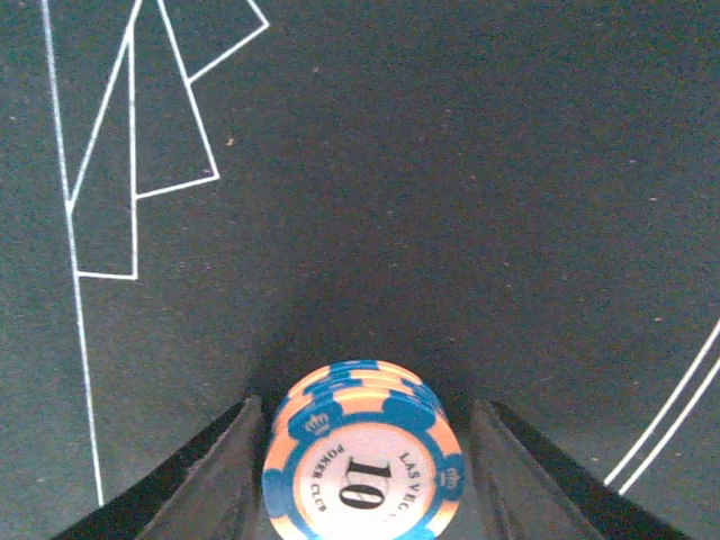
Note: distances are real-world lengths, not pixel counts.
**Question:** What distance separates the point at <632, 219> from the point at <663, 155>? Tell me briefly.
**Answer:** Just about 1.4 cm.

**Question:** How far is the point at <671, 401> from where the picture was taken? Tell me briefly.
**Answer:** Roughly 10.3 cm.

**Question:** Does the point at <663, 155> appear deeper in the image than the point at <492, 450>? Reply YES or NO.
**Answer:** YES.

**Question:** The point at <120, 372> — depth? Tell me briefly.
**Answer:** Somewhere near 9.2 cm.

**Question:** How far does the point at <492, 450> sit from the point at <120, 372>? Answer in a sentence.
**Answer:** I get 7.5 cm.

**Question:** Along the viewing direction, how far away is the point at <388, 325>? Tell me briefly.
**Answer:** Approximately 9.4 cm.

**Question:** How far does the point at <632, 219> lie from the point of view of this shot? Tell me briefly.
**Answer:** 9.2 cm.

**Question:** Where along the depth axis is the point at <278, 91>, counting from the camera? Answer in a sentence.
**Answer:** Its depth is about 8.2 cm.

